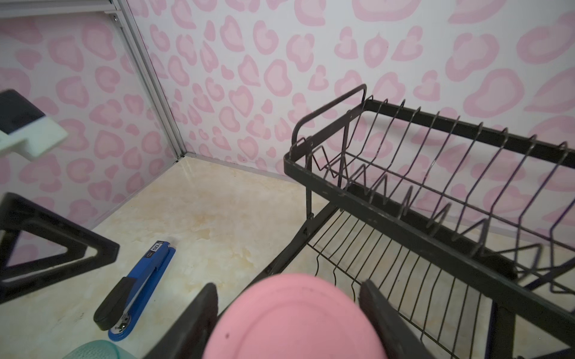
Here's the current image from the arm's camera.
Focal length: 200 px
1. i wonder if the blue stapler is wider than 4.1 inches
Write 1 for yes and 0 for no.
0
2. How much distance separates the camera from the blue stapler?
The blue stapler sits about 12.0 inches away.
